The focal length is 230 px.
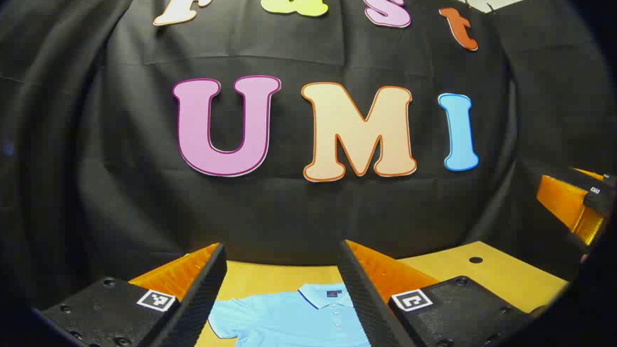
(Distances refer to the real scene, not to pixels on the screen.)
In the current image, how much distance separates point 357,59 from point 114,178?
0.898 metres

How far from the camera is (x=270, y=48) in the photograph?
1.898 feet

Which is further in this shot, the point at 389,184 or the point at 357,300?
the point at 389,184

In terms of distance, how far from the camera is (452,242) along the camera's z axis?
0.647m

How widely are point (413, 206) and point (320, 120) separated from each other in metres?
0.389

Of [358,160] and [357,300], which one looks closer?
[357,300]

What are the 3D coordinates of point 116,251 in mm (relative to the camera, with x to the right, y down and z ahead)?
(-649, 346, 527)

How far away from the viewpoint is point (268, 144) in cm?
57.4

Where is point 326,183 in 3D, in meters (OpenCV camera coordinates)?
(0.048, 0.030, 0.594)

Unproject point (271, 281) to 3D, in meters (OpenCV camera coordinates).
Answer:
(-0.090, 0.334, 0.540)

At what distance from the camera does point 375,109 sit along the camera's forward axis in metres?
0.588

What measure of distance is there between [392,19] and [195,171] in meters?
0.897

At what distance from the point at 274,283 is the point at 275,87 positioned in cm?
59.7

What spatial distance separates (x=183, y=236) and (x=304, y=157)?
1.499 ft

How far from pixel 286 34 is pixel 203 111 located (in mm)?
381

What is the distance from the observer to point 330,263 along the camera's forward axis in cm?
63.5

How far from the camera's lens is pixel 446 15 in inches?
23.24

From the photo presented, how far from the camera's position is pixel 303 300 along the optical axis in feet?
1.497

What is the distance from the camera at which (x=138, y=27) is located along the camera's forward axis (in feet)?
1.711

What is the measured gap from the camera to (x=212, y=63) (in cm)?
56.0

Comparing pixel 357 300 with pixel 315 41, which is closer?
pixel 357 300
